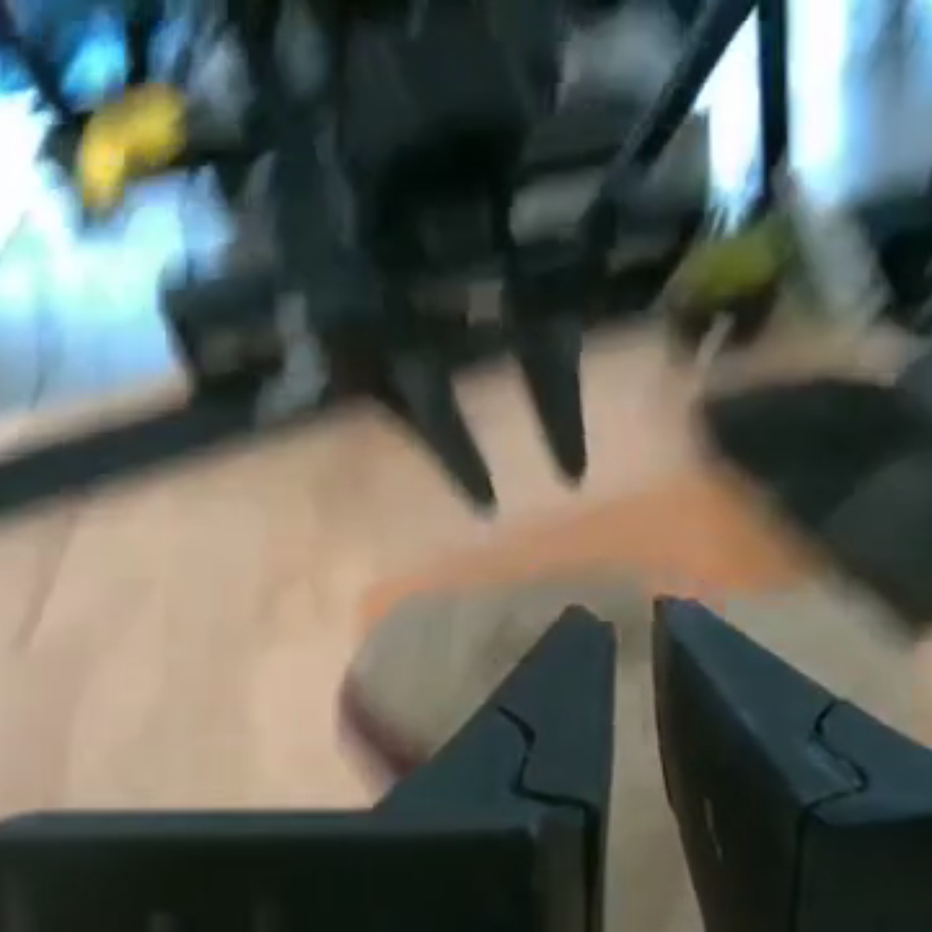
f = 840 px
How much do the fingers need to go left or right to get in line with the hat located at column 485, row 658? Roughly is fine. Left: 3 cm.
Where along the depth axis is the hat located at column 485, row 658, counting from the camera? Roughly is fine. Roughly 30 cm.
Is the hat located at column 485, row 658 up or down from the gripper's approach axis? Down.
